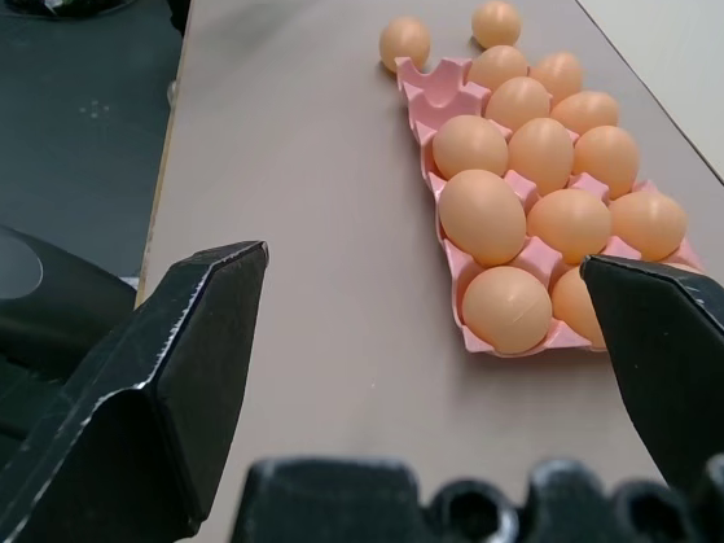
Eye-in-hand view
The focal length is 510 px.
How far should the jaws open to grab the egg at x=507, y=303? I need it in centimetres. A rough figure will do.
~4 cm.
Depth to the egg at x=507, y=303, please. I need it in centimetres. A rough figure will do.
~22 cm.
